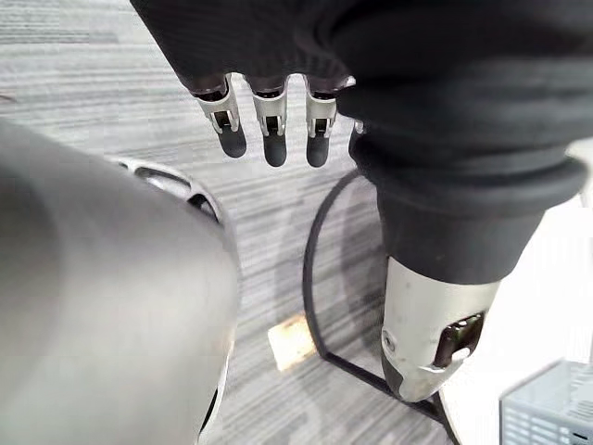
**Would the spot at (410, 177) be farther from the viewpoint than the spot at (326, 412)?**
no

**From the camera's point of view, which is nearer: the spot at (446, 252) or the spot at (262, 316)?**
the spot at (446, 252)

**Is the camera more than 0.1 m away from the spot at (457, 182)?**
no

